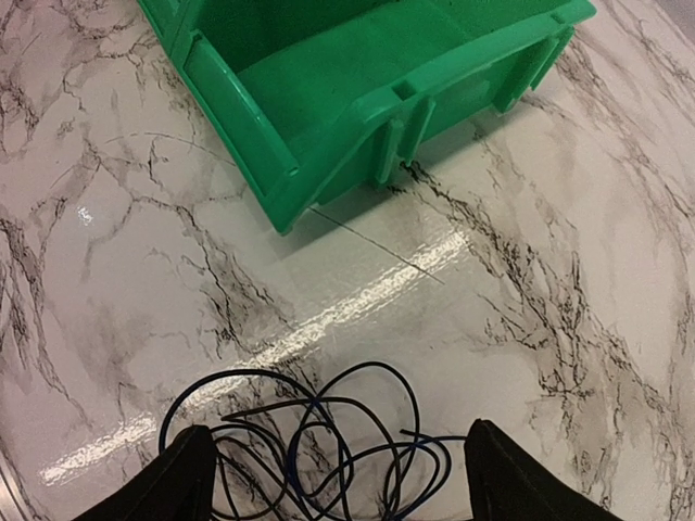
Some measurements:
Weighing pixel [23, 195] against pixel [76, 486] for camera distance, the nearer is pixel [76, 486].
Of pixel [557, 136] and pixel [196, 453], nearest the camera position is pixel [196, 453].
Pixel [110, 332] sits 6.7 inches from the camera.
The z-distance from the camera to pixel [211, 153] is 7.5 inches.
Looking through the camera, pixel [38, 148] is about 7.7 inches away.
